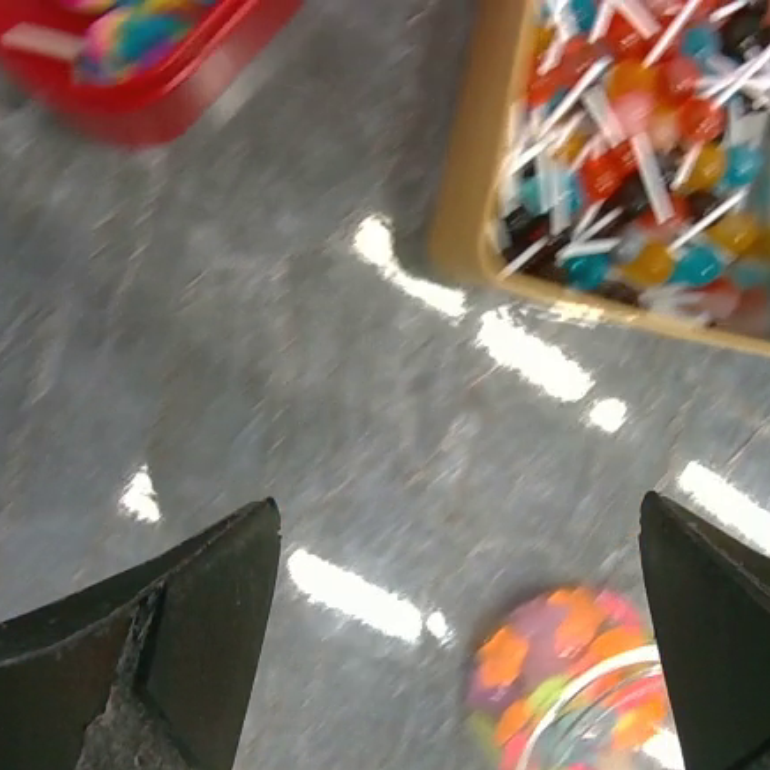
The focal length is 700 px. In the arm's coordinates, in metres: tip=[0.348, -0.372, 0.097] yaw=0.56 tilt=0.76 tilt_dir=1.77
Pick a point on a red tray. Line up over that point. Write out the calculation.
Red tray: pixel (150, 106)
Where the gripper would land: (380, 439)
Error right in the image: about -0.057 m
Error up in the image: about 0.086 m
Image right, in the arm's axes = (cos(yaw), sin(yaw)) = (cos(0.56), sin(0.56)) = (0.847, 0.531)
Image up, in the arm's axes = (-sin(yaw), cos(yaw)) = (-0.531, 0.847)
Move = error right * image right + error up * image up = -0.057 * (0.847, 0.531) + 0.086 * (-0.531, 0.847) = (-0.094, 0.043) m
Target = tip + move = (0.348, -0.372) + (-0.094, 0.043) = (0.254, -0.329) m
Length of the move = sqrt((-0.094)^2 + 0.043^2) = 0.103 m
Lined up before the move (within 0.02 m)? 0.103 >= 0.02, so no
